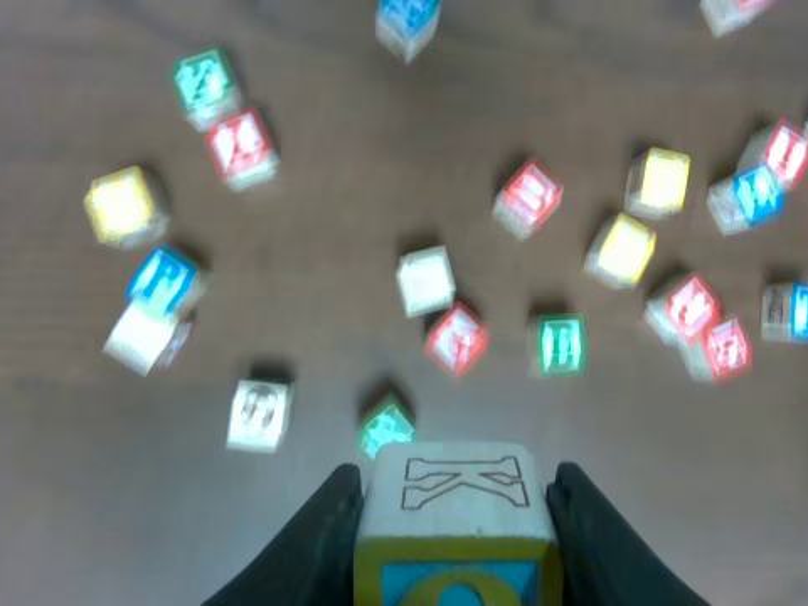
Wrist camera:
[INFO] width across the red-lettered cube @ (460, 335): 1.4 in
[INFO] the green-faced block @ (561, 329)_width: 1.2 in
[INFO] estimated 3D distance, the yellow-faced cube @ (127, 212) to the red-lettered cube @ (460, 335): 8.5 in
